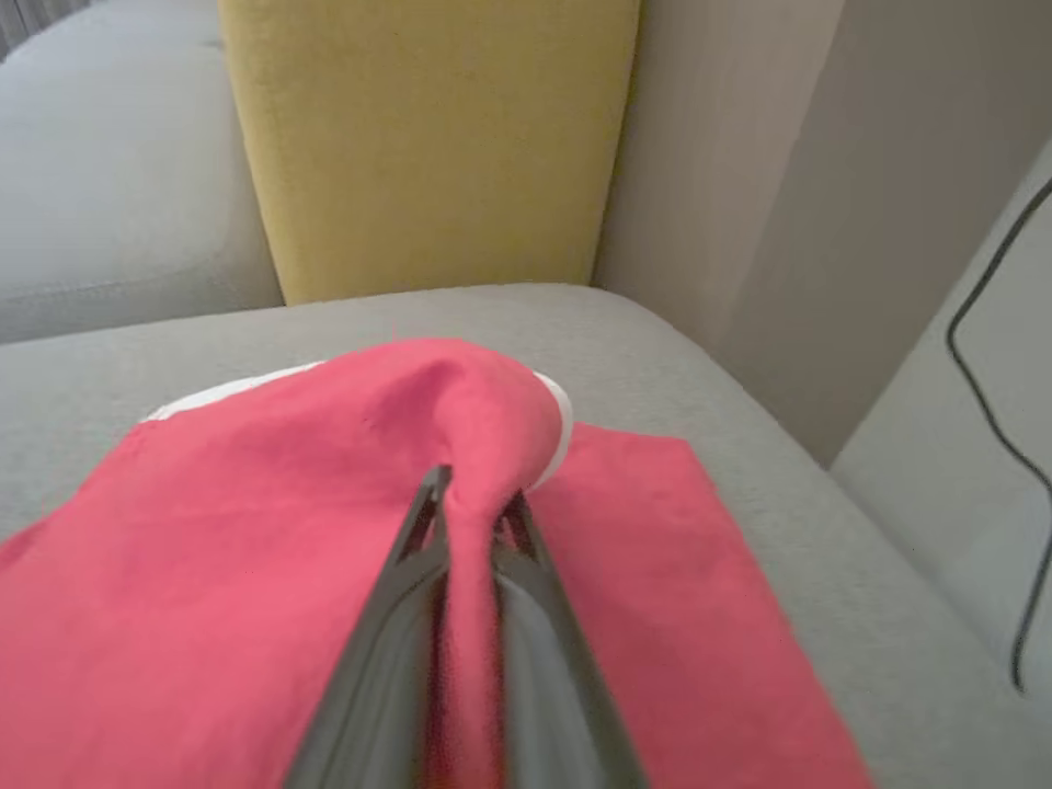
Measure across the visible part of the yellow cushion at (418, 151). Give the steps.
Actual span ≈ 30.8 cm
Opposite edges: (248, 151), (614, 151)
Span in the image = 614 − 248 = 366 px
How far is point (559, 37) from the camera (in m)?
0.40
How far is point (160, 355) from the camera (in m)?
0.32
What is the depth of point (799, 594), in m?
0.21
